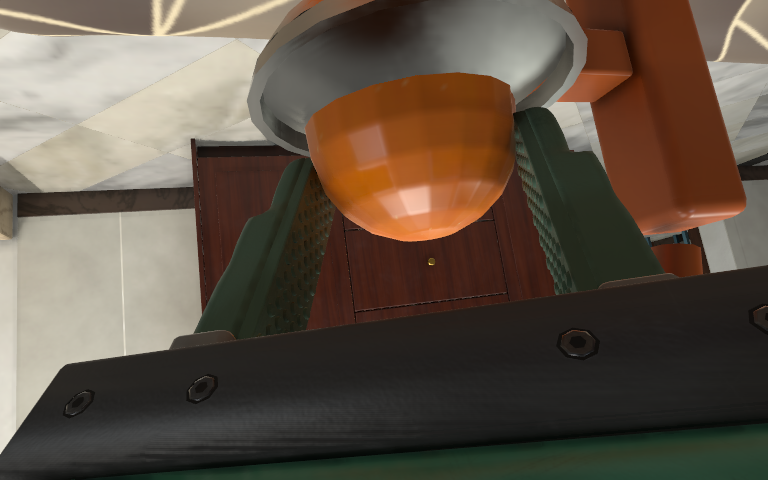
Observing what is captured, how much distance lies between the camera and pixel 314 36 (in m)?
0.127

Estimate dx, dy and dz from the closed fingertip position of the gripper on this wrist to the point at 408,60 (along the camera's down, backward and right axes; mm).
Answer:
(-34, -7, -2)

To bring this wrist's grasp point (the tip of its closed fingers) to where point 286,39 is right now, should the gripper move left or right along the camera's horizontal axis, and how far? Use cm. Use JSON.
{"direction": "left", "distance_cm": 3.6}

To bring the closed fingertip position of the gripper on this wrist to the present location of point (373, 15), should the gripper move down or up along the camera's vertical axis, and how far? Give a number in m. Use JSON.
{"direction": "up", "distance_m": 0.038}

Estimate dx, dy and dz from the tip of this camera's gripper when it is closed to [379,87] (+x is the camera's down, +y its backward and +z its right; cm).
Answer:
(-1.3, 3.4, -1.1)

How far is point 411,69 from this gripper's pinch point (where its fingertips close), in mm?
36

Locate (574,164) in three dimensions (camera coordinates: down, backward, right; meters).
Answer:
(-0.017, -0.108, 0.043)

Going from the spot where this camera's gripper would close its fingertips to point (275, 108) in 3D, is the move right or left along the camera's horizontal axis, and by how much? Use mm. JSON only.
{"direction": "left", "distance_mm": 50}

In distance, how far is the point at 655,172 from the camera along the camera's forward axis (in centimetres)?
18.5

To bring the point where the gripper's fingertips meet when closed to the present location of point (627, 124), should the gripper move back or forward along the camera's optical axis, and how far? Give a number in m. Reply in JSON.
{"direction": "forward", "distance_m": 0.046}

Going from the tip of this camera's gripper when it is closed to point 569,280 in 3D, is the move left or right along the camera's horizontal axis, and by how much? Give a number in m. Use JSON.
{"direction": "right", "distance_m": 0.022}

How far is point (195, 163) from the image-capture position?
149.8 cm

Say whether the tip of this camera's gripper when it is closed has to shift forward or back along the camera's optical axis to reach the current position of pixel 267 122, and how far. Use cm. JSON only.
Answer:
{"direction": "forward", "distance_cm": 2.3}

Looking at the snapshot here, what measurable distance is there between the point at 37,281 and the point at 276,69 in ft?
6.478

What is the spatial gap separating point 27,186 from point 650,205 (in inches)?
80.43

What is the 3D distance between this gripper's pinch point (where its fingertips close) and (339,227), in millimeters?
1447

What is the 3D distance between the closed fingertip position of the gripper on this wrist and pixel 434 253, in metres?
1.525

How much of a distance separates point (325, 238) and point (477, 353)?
0.091 m

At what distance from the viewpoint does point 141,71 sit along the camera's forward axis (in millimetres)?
1137

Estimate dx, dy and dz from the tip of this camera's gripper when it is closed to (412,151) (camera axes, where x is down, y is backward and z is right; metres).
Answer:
(0.002, 0.033, -0.003)
